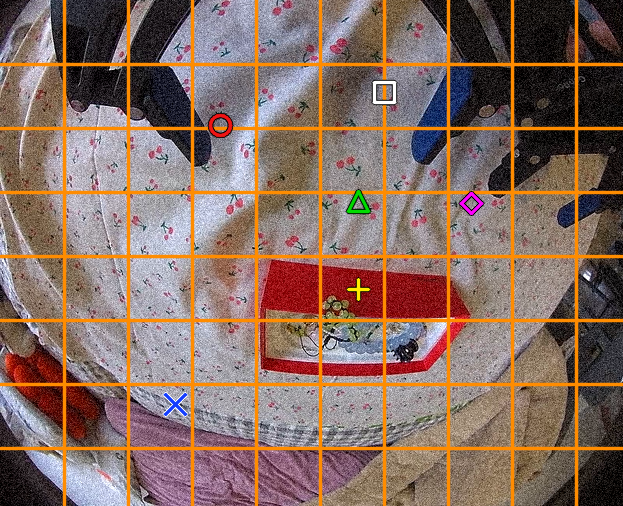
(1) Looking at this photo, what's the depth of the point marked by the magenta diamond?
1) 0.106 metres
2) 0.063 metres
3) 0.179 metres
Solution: 3
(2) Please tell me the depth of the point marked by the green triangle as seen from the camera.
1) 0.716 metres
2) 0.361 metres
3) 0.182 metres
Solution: 3
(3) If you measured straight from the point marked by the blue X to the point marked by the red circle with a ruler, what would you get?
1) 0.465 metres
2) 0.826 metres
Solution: 1
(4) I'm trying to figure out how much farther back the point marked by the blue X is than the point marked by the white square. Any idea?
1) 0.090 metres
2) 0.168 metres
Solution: 2
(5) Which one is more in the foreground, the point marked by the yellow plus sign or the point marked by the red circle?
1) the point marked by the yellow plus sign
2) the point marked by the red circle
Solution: 2
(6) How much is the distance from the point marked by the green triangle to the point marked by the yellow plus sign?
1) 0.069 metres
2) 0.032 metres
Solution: 1
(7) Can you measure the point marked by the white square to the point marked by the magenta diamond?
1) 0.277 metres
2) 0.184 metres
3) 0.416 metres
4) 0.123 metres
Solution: 4
